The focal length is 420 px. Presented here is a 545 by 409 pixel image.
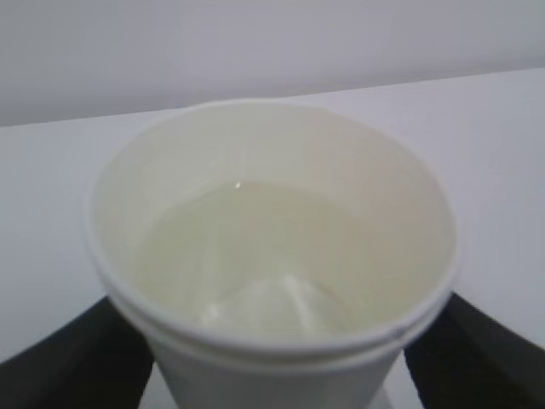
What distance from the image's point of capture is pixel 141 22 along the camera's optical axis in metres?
0.281

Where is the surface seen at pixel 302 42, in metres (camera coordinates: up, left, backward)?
(0.112, -0.023, -0.316)

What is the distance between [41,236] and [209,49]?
174mm

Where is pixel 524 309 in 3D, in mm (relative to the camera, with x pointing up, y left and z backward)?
(-47, -99, -167)

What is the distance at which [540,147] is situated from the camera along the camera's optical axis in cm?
26.5

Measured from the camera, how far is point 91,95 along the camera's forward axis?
1.001 ft

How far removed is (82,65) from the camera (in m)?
0.290

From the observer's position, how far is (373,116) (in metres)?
0.297

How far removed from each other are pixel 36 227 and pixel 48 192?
2.8cm

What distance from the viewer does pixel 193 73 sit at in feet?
1.023

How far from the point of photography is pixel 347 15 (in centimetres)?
31.1

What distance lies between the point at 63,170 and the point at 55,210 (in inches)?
1.43

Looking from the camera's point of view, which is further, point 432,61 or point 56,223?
point 432,61

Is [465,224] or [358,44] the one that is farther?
[358,44]

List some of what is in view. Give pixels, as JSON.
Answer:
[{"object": "paper cup", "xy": [272, 256]}]

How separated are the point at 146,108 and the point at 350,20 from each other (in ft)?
0.549

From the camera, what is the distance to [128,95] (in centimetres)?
31.1

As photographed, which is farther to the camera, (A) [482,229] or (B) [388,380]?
(A) [482,229]
